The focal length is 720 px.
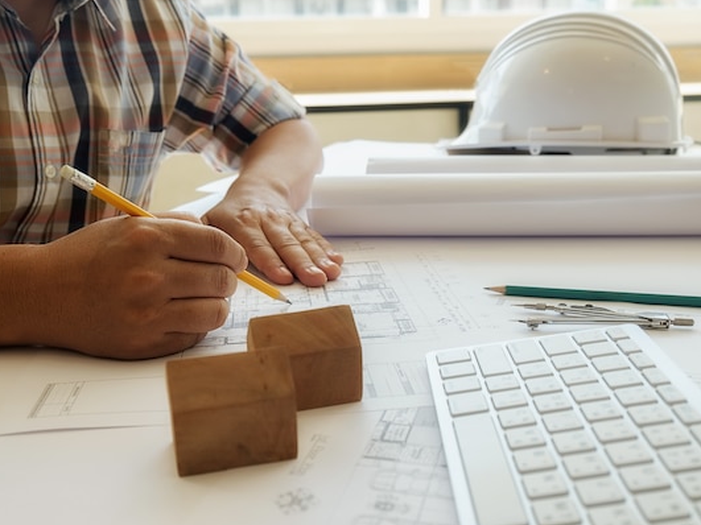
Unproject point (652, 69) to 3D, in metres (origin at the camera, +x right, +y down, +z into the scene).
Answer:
(0.43, -0.28, 1.04)

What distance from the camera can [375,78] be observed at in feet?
6.43

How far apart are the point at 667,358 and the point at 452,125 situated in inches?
59.0

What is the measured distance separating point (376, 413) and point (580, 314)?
22cm

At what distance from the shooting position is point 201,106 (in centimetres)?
103

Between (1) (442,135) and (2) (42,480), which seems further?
(1) (442,135)

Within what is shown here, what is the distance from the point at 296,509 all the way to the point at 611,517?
0.14 m

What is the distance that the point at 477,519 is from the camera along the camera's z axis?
0.32 m

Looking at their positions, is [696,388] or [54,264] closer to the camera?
[696,388]

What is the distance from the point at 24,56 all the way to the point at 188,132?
0.34 meters

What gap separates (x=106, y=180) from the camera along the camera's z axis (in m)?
0.87

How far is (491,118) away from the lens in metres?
1.13

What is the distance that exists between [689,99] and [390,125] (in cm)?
75

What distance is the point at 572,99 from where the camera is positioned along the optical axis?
1.05 m

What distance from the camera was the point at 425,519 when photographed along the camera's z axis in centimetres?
34

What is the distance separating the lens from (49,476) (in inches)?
15.1

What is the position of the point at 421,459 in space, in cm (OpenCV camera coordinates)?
(4, 11, 39)

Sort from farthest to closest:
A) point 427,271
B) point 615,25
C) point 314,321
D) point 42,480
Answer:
point 615,25 → point 427,271 → point 314,321 → point 42,480

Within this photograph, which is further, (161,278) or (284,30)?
(284,30)

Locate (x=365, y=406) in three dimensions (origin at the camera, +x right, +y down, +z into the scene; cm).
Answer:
(1, 9, 45)

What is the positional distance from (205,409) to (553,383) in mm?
204

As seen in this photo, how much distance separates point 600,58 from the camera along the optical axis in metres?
1.04

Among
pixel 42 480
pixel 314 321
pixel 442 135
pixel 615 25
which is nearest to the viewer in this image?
pixel 42 480
